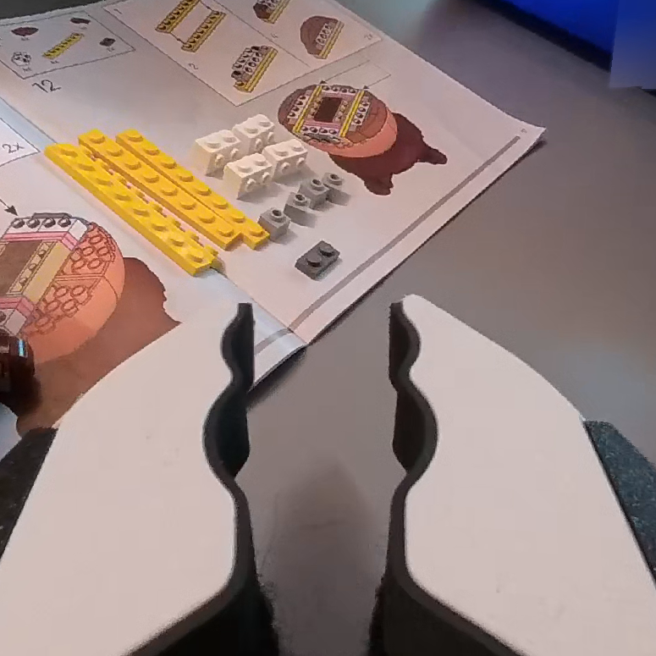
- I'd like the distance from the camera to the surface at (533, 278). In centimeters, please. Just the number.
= 26.8
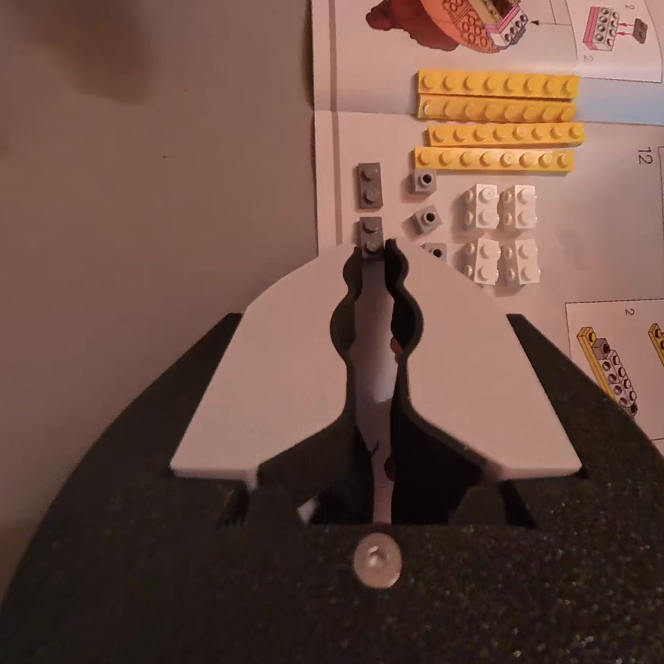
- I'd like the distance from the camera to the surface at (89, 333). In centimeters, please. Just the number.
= 14.2
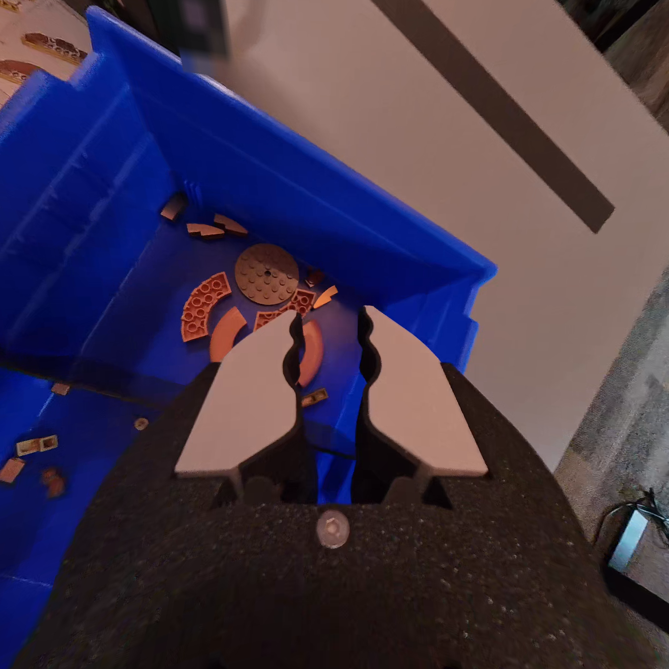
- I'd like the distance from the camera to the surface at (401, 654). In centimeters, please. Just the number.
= 3.7
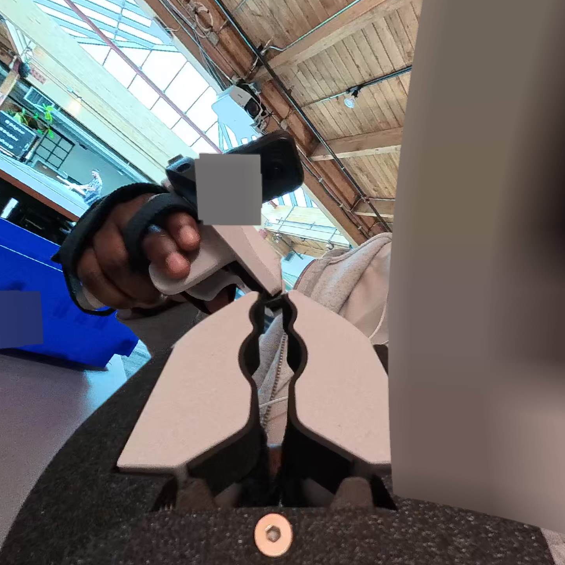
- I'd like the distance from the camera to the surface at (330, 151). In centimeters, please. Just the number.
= 404.1
